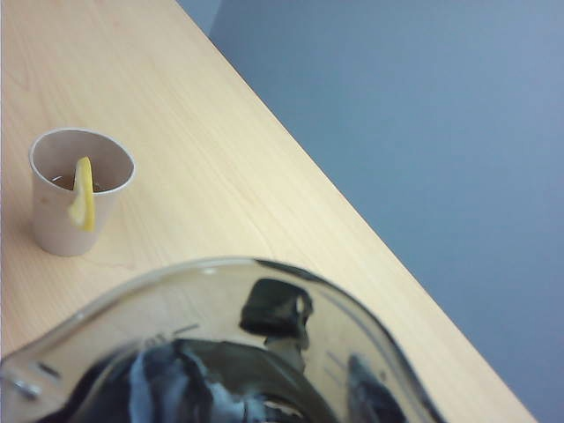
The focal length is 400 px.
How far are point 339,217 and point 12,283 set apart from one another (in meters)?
0.422

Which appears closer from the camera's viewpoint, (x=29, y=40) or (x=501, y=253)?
(x=29, y=40)

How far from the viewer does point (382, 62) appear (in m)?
1.585

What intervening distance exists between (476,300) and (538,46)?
0.955m

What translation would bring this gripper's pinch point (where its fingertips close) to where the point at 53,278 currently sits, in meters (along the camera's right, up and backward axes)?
(-0.187, -0.020, -0.241)

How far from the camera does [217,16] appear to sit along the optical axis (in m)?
2.152

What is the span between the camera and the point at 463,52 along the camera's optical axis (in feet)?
4.517

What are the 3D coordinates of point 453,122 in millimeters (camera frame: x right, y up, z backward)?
(604, 317, -1461)

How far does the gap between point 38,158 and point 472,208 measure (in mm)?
1503

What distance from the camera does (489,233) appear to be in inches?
59.54

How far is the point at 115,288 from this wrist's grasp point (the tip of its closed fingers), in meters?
0.299

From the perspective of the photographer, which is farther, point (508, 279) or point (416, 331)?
point (508, 279)

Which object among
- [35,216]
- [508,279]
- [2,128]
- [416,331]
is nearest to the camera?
[35,216]

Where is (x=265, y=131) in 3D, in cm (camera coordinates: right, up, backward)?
(-3.6, 13.2, -67.2)

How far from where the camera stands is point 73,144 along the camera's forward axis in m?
0.337

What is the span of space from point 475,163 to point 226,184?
1.206 meters

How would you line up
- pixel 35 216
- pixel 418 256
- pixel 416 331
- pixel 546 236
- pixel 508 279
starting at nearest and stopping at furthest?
pixel 35 216 < pixel 416 331 < pixel 546 236 < pixel 508 279 < pixel 418 256

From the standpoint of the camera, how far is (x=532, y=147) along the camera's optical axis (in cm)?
132.6

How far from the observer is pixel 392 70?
1568 millimetres

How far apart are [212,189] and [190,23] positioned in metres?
0.474

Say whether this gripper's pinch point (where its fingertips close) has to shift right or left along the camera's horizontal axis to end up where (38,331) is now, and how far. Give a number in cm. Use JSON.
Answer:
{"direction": "left", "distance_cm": 17.9}

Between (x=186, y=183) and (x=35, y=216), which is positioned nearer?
(x=35, y=216)

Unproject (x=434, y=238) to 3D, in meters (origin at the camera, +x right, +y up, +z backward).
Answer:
(0.607, -0.116, -1.651)

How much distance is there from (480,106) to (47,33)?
130.5cm

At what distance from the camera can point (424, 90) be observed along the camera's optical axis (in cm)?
150.1

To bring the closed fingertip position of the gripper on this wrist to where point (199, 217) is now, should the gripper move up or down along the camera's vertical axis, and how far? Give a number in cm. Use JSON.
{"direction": "up", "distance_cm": 2.9}

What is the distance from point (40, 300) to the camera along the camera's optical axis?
12.61 inches
